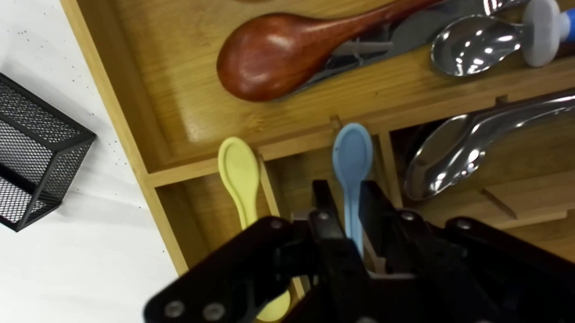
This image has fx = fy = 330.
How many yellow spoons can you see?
One yellow spoon

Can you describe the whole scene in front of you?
You are looking down at a wooden organizer with compartments holding spoons and other utensils, some metal, one brown and wooden, and others brightly colored. It rests on a white surface beside a black mesh container. Your black gripper is reaching in from the bottom of the view.

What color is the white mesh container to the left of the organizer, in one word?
Black

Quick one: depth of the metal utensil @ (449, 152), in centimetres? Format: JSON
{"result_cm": 16.1}

